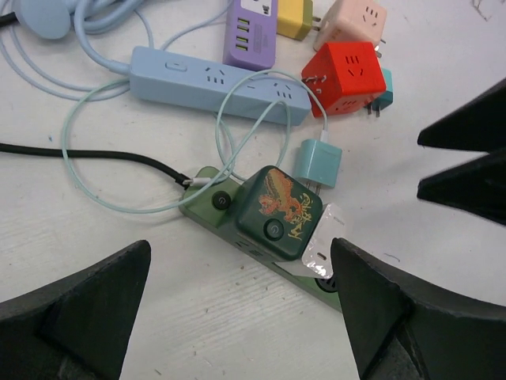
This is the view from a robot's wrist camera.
from the camera's view, the yellow plug seen at [296, 19] is, relative to the green power strip seen at [201, 210], on the right.
With respect to the red cube socket, the purple power strip seen at [251, 19] is positioned to the left in the frame.
The answer for where the yellow plug seen at [296, 19] is vertically in the image relative to the small teal USB charger plug seen at [319, 158] is up.
